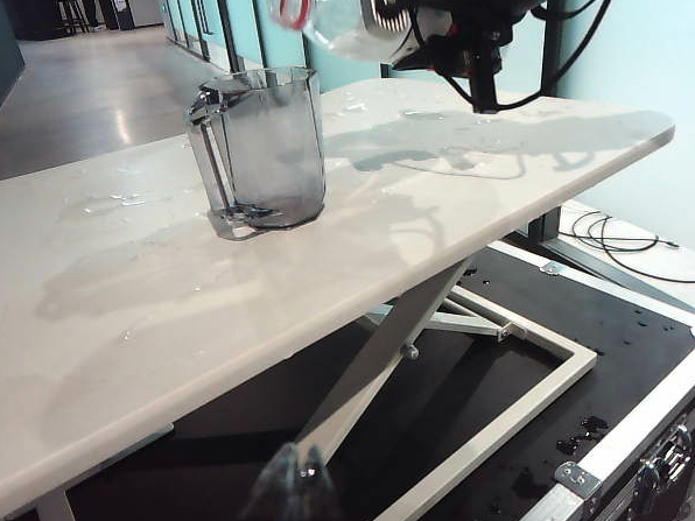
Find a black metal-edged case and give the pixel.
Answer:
[622, 442]

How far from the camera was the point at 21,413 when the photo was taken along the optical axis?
247 millimetres

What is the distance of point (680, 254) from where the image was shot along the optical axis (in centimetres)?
173.0

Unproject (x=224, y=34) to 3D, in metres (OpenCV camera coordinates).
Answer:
(-1.103, -2.032, 4.762)

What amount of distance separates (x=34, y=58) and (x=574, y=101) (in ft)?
22.938

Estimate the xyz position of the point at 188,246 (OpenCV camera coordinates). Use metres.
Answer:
(-0.114, -0.010, 0.379)

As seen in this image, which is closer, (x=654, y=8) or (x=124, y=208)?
(x=124, y=208)

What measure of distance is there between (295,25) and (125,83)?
530.4cm

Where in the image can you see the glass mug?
(266, 149)

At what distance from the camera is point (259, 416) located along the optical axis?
2.139 feet

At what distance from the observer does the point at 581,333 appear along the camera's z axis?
0.767 metres

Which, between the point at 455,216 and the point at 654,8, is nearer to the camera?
the point at 455,216

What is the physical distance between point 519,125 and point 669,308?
17.57 inches

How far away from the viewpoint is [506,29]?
0.379m

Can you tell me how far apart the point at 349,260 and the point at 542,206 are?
0.161m

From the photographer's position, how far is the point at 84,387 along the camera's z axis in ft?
0.847

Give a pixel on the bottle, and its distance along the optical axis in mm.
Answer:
(331,9), 369 mm

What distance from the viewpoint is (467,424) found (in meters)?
0.624

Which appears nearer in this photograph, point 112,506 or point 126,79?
point 112,506

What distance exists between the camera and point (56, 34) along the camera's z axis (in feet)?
22.900

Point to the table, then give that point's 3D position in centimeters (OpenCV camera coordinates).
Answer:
(145, 325), at (-11.3, 3.7, 29.8)
